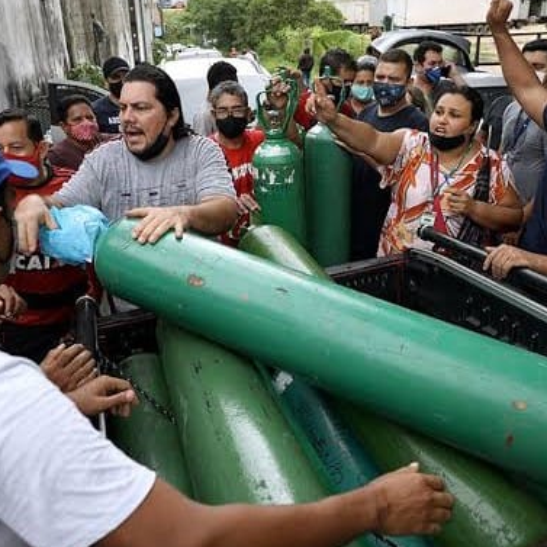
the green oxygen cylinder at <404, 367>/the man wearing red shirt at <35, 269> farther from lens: The man wearing red shirt
